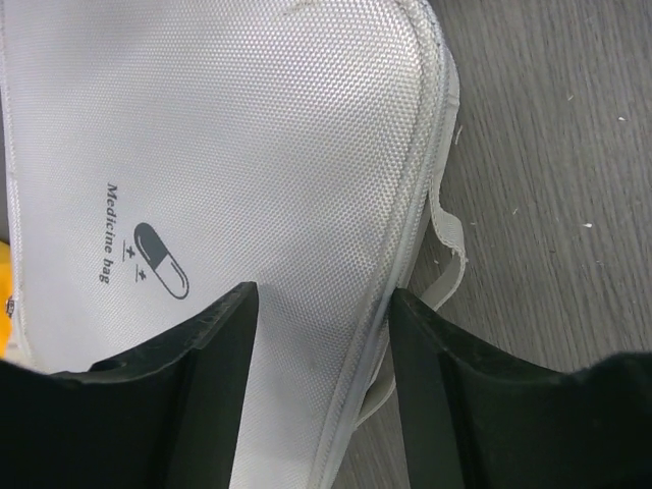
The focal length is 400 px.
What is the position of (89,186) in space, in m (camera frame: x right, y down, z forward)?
(-0.114, -0.029, 0.190)

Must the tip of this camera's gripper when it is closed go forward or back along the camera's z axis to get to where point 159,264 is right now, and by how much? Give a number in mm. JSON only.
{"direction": "forward", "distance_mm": 34}

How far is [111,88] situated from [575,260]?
0.754ft

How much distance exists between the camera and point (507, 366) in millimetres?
75

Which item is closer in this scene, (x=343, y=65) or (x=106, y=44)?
(x=343, y=65)

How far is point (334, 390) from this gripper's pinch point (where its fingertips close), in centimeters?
4.0

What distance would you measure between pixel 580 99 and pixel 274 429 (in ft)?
0.665

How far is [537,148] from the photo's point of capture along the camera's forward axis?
0.635 ft

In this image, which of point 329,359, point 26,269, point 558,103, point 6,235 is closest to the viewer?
point 329,359

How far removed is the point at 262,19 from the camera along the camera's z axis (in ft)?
0.428

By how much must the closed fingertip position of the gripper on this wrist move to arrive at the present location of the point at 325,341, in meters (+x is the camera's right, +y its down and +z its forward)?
(0.002, 0.019, 0.003)

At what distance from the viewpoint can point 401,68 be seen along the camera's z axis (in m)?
0.116

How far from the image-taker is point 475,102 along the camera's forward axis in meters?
0.200

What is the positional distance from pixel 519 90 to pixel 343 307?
13.8 centimetres

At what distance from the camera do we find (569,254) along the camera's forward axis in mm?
198

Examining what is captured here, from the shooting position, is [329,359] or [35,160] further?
[35,160]

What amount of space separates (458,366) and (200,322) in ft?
0.208

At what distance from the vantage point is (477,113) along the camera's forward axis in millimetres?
201

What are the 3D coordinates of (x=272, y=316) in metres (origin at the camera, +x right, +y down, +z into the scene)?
(-0.021, 0.028, 0.160)

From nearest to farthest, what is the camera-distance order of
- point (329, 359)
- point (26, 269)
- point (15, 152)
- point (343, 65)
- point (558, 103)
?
1. point (343, 65)
2. point (329, 359)
3. point (558, 103)
4. point (15, 152)
5. point (26, 269)

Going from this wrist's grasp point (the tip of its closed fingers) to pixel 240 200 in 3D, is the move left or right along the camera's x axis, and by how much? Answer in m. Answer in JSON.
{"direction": "left", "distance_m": 0.031}

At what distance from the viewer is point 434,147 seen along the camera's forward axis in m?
0.124

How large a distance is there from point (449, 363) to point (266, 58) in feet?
0.365

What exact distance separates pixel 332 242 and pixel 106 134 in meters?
0.116

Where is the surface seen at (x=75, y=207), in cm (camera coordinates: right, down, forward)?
(-12.5, -2.0, 19.7)

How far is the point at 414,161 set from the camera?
0.405ft

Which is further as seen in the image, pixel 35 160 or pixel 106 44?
pixel 35 160
